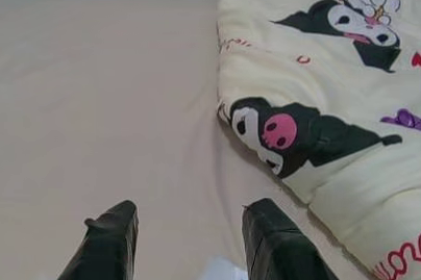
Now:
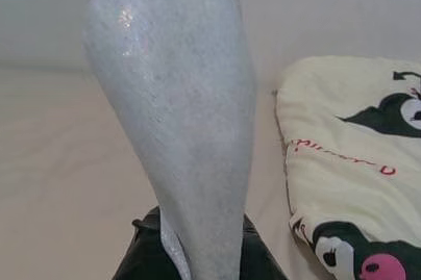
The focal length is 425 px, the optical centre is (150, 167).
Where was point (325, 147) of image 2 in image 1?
[254, 44]
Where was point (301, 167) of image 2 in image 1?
[230, 61]
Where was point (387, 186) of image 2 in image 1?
[301, 72]
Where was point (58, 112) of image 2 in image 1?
[11, 24]
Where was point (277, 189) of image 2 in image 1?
[210, 85]
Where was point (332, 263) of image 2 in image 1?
[243, 131]
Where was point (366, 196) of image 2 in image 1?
[281, 79]
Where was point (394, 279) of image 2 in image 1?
[288, 134]
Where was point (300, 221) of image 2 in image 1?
[222, 102]
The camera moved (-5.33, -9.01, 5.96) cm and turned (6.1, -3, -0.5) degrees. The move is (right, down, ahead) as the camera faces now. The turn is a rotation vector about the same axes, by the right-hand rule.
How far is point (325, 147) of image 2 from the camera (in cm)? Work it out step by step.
Match in image 1: (254, 44)
Lens distortion: small
Corrected for the turn = (254, 44) rotated by (-6.1, 3, 0.5) degrees = (276, 91)
Disparity in y = 91 - 147 = -56 px
Pixels from centre = 91 - 167 = -76 px
Depth = (focal length × move down - pixels from centre × move ahead) / disparity = (425 × (-9.01) - (-76) × 5.96) / (-56) = (-3829.25 - (-452.96)) / (-56) = -3376.29 / (-56) = 60.3 cm
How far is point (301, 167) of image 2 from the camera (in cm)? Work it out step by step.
Match in image 1: (230, 61)
Lens distortion: small
Corrected for the turn = (230, 61) rotated by (-6.1, 3, 0.5) degrees = (252, 108)
Disparity in y = 108 - 167 = -59 px
Pixels from centre = 108 - 167 = -59 px
Depth = (focal length × move down - pixels from centre × move ahead) / disparity = (425 × (-9.01) - (-59) × 5.96) / (-59) = (-3829.25 - (-351.64)) / (-59) = -3477.61 / (-59) = 58.9 cm
